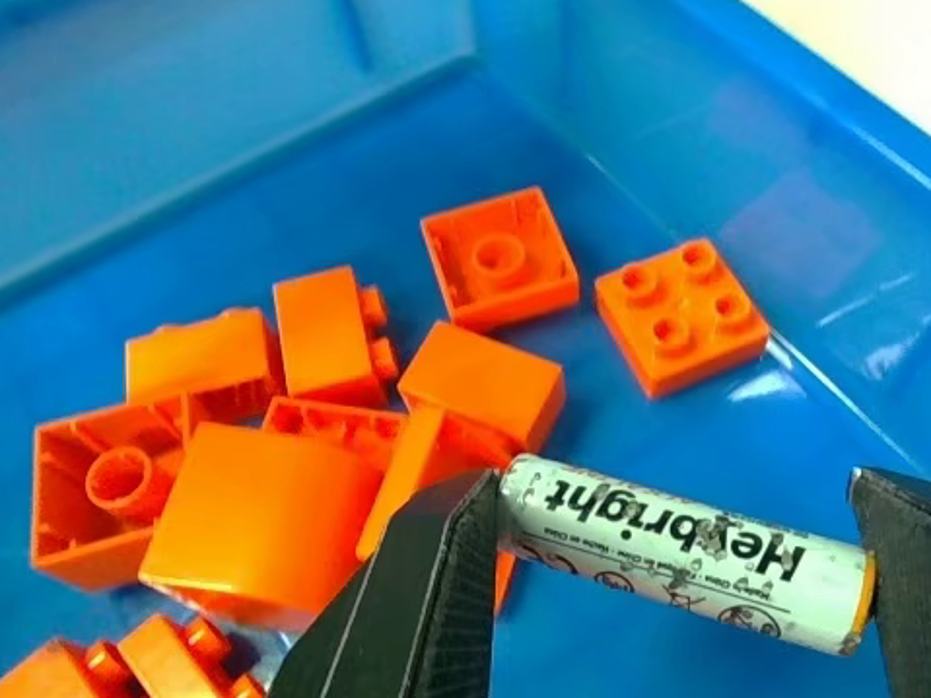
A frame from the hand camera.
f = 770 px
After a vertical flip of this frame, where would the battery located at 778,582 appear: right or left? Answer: right
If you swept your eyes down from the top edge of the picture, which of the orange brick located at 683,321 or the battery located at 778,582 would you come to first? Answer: the orange brick
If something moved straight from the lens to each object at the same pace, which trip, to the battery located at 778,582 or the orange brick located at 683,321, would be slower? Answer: the orange brick
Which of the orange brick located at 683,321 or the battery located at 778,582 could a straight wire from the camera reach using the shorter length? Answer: the battery
